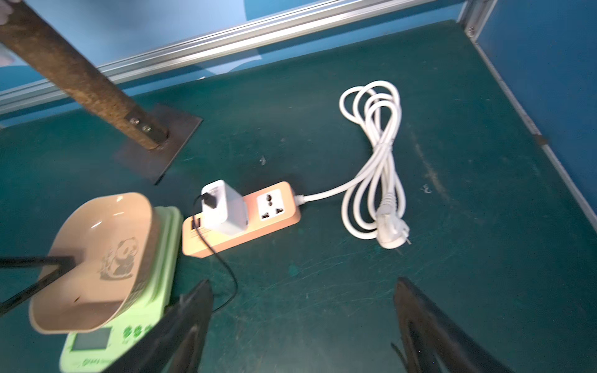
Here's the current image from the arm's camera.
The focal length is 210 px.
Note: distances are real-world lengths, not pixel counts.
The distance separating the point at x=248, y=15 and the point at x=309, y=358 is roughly 19.5 inches.
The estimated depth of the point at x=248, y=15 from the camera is 15.0 inches.
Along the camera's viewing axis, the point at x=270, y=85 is 16.7 inches out.
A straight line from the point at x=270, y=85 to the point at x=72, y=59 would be 11.1 inches long.
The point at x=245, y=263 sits 11.3 inches from the camera.
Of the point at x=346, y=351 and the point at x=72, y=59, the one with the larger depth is the point at x=72, y=59.
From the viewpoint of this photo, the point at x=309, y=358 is 9.0 inches away.
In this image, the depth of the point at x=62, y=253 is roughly 10.9 inches.
